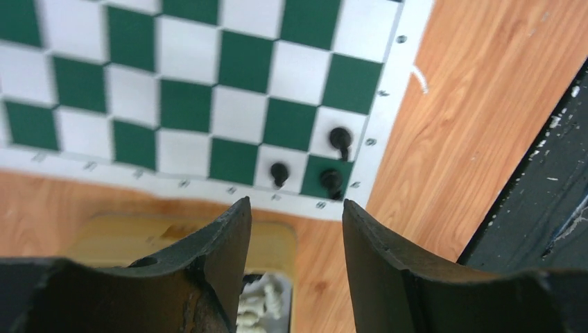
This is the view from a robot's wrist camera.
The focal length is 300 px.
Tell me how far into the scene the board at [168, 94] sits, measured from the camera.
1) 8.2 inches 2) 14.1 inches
1
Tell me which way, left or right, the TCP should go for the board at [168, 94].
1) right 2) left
2
